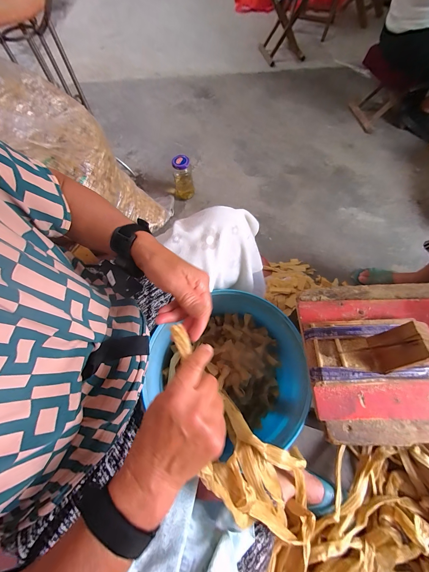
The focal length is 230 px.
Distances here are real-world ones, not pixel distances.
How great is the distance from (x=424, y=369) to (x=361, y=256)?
70.2 centimetres

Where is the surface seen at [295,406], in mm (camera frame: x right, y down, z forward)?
(156, 231, 444)

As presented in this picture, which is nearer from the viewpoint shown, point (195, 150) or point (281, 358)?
point (281, 358)

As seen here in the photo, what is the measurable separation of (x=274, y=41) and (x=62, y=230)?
250.9cm

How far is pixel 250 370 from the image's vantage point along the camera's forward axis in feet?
1.633

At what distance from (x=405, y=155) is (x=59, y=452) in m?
1.701

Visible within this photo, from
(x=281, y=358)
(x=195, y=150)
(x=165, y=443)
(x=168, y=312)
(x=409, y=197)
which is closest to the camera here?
(x=165, y=443)

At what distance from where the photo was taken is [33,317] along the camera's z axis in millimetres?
229

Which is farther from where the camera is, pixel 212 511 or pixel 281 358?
pixel 281 358

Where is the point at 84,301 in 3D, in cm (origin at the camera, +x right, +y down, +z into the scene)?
(-16.9, 2.0, 30.1)

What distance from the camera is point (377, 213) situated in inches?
38.68

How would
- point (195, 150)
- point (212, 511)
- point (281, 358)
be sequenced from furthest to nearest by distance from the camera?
point (195, 150)
point (281, 358)
point (212, 511)

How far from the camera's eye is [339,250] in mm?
919

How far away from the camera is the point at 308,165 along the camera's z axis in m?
1.140

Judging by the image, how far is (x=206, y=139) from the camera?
1313mm

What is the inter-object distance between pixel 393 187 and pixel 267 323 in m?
1.047

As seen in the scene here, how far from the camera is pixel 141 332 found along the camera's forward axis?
1.267ft

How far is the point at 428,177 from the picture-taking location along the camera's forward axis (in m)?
1.133

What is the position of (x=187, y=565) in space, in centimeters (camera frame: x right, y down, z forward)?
(-3.5, 35.6, 29.5)

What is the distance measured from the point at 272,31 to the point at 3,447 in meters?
2.671

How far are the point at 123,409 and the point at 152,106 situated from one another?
5.902 feet

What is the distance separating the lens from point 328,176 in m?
1.112

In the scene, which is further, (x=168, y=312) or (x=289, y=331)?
(x=289, y=331)
